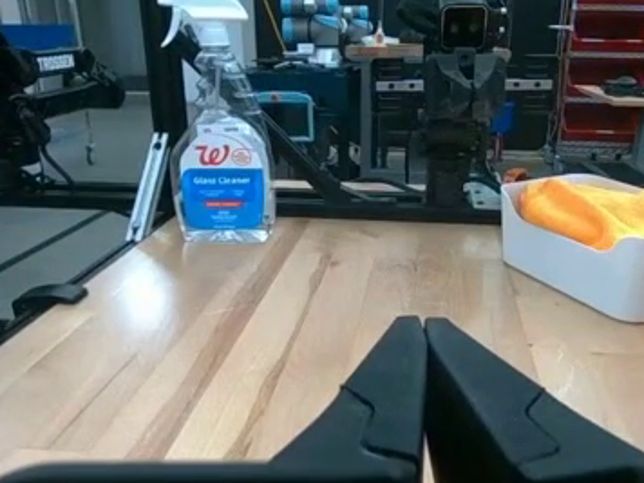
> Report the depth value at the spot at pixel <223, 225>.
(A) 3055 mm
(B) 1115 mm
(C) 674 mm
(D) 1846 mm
C
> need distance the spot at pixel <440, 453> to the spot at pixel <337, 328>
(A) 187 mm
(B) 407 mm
B
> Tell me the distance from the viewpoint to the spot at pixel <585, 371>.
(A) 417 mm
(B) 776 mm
A
